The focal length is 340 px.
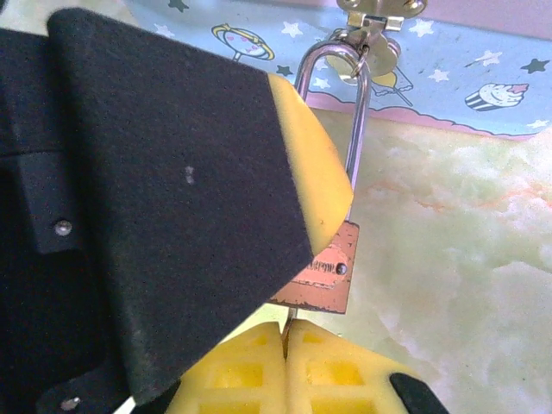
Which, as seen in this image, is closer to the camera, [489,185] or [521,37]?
[521,37]

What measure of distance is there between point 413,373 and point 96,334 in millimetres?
57

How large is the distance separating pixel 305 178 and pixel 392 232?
0.09 meters

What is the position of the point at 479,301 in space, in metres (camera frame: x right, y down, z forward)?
(0.079, 0.037, 0.131)

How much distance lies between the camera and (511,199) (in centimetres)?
13.9

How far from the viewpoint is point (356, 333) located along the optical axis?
13.0 centimetres

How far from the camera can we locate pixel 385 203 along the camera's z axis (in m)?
0.14

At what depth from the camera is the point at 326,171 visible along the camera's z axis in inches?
2.72

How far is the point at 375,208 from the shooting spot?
0.459ft

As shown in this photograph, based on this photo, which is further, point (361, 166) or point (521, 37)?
point (361, 166)

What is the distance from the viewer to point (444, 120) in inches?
5.43

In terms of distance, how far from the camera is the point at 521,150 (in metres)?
0.14

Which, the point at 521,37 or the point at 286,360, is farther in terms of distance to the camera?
the point at 521,37

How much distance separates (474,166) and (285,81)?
114 millimetres

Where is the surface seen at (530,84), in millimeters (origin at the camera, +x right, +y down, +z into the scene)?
(82, -40, 108)

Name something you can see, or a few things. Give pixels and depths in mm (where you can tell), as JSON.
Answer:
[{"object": "key", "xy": [291, 313]}, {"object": "cartoon tin", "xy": [448, 78], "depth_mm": 111}, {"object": "padlock", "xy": [321, 270], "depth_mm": 87}, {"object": "hasp", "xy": [373, 15]}]

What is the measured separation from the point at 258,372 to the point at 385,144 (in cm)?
11.0

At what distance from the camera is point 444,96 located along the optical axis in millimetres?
122
